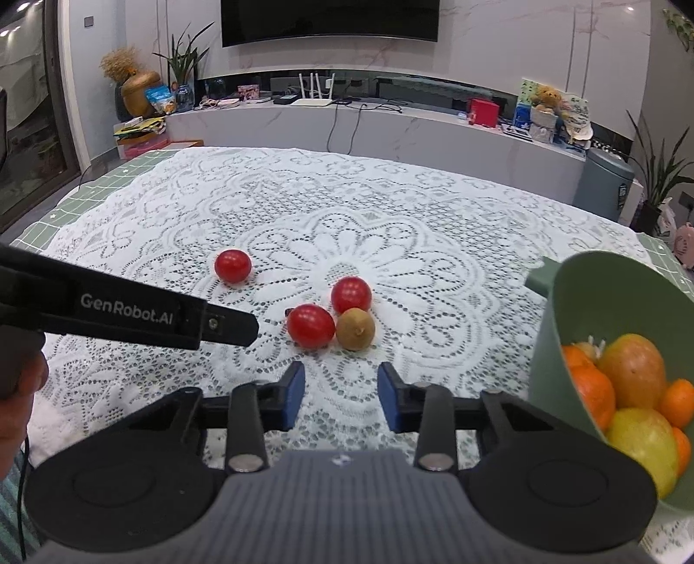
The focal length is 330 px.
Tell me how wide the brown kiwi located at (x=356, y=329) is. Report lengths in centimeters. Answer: 2.6 cm
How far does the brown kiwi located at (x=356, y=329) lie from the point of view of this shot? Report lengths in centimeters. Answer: 20.7 cm
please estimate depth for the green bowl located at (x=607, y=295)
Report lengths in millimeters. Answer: 187 mm
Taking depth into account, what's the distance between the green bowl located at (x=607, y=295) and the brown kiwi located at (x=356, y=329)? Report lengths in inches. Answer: 7.7 in
